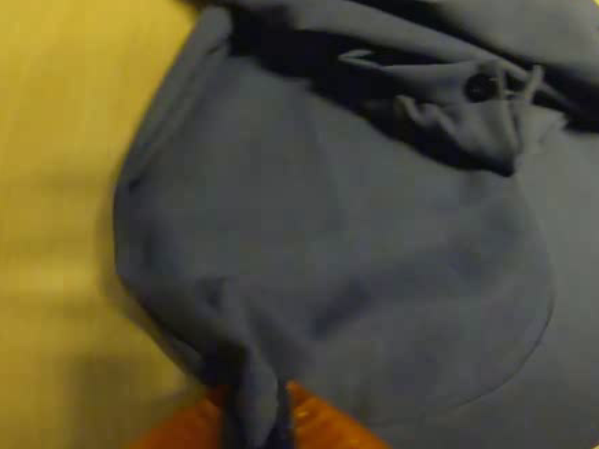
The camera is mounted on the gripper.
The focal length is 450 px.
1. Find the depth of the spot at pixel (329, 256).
16.6cm.
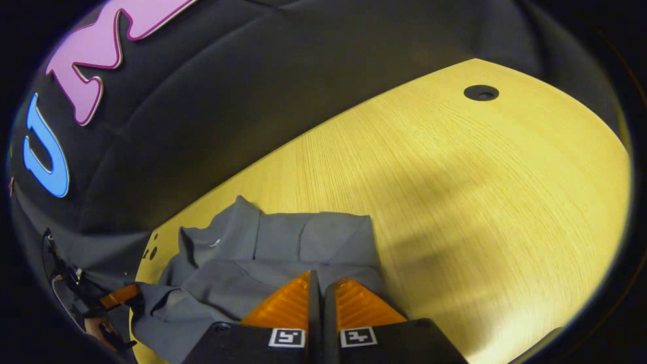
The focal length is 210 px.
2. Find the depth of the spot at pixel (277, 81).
27.0cm.
